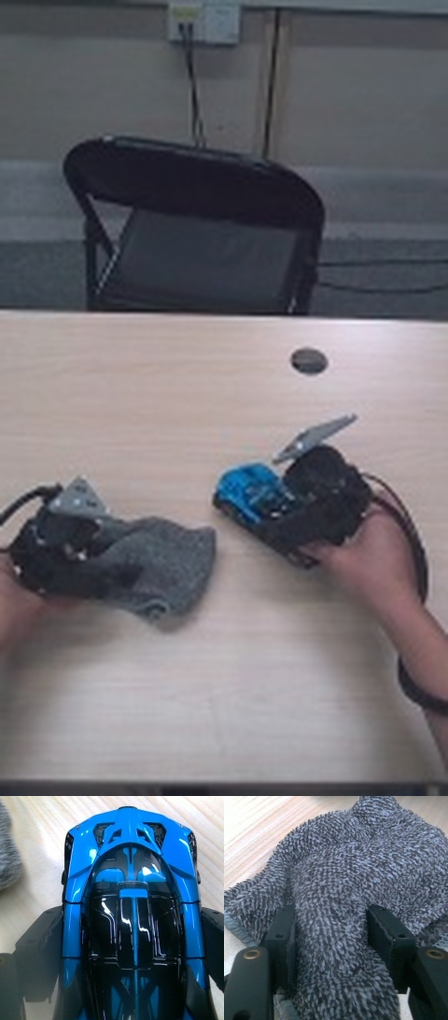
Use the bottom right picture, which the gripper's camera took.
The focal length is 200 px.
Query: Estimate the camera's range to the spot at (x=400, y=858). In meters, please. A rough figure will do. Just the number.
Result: 0.10
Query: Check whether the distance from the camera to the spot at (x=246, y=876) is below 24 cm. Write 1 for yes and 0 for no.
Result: 1
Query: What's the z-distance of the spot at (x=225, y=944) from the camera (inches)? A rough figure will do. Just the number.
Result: 4
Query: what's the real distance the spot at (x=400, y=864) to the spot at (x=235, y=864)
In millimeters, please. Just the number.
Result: 100
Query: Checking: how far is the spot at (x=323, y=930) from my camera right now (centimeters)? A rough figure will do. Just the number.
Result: 8
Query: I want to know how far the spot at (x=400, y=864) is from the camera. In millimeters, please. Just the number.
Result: 102
